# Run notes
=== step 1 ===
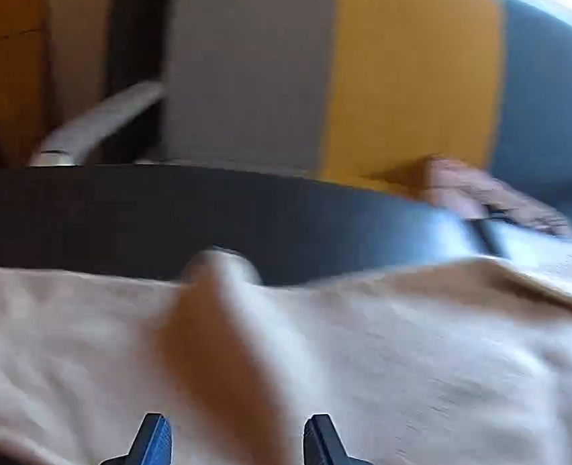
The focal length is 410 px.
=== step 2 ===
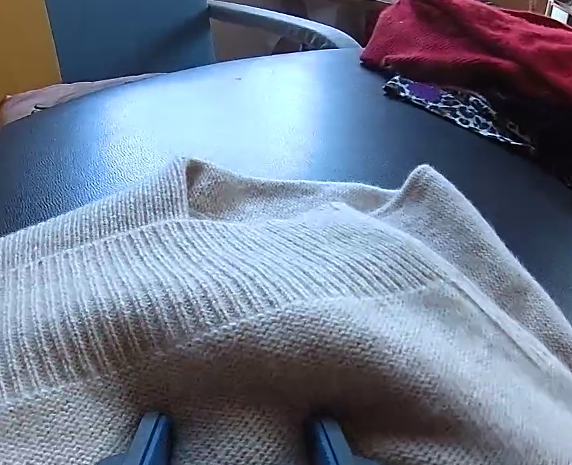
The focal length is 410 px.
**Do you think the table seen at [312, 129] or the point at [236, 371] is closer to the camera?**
the point at [236, 371]

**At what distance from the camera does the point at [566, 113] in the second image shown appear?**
37.5 cm

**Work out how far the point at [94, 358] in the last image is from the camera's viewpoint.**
12.4 cm

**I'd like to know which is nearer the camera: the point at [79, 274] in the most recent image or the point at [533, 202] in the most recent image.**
the point at [79, 274] in the most recent image

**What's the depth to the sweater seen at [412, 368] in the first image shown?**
20.9 cm

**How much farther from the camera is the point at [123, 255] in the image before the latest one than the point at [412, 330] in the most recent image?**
15.9 cm

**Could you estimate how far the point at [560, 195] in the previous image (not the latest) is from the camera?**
90.1 cm

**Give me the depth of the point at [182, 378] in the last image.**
11.9 cm

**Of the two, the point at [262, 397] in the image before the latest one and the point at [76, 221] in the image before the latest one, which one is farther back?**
the point at [76, 221] in the image before the latest one

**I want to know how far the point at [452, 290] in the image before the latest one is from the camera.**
26.8 cm

